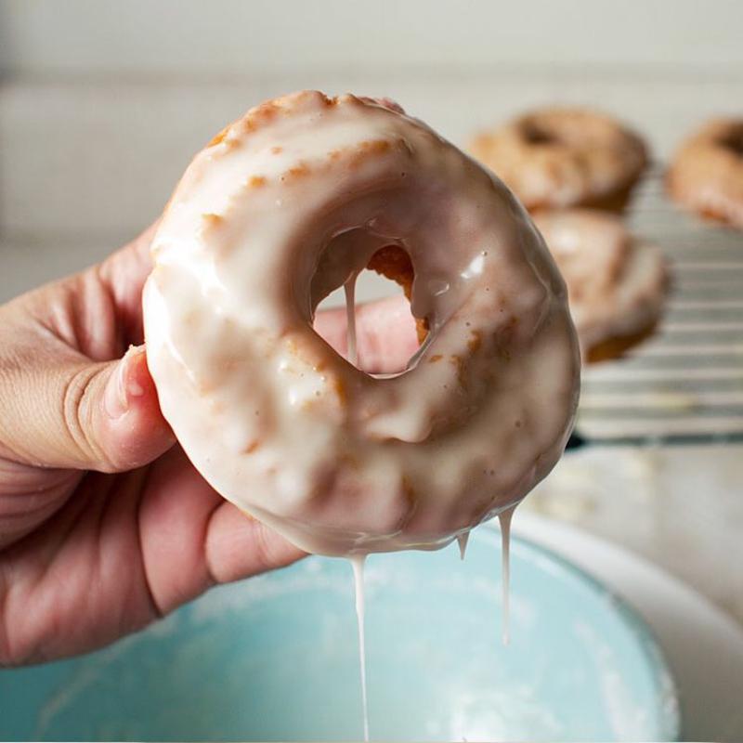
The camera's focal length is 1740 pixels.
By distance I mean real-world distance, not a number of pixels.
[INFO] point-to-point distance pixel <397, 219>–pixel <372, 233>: 8 mm
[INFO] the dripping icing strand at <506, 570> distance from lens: 335 mm
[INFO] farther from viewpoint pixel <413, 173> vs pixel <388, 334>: Pixel <388, 334>
